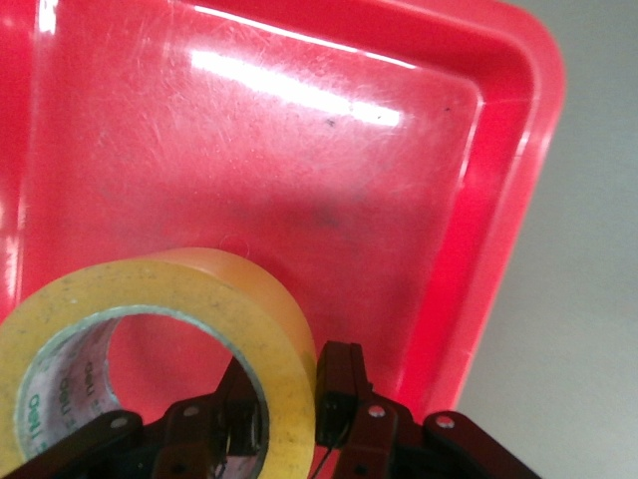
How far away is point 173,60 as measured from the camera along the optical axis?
0.602 ft

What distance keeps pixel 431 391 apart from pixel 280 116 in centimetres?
16.2

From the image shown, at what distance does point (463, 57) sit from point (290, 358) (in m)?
0.154

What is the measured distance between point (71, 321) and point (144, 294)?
24mm

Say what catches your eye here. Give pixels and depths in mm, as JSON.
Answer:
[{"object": "tape", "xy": [150, 329], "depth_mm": 214}, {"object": "scuffed red tray floor", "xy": [299, 169], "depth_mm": 198}]

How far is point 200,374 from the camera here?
22.1 centimetres

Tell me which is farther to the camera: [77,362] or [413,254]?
[413,254]

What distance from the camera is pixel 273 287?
14.6 centimetres

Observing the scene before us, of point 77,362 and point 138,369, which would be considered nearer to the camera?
point 77,362

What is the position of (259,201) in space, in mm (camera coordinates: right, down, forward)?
(-32, -21, 200)

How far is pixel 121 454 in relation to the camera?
9.4 centimetres

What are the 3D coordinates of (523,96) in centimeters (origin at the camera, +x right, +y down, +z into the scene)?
(9.1, -6.5, 17.2)

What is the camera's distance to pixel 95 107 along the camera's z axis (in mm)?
187

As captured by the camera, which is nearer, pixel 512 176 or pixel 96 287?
pixel 96 287

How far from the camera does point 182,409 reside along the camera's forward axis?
0.337 feet

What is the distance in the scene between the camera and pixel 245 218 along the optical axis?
0.663 ft

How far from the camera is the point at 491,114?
18.8 cm

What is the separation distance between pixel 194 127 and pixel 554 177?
19.0cm
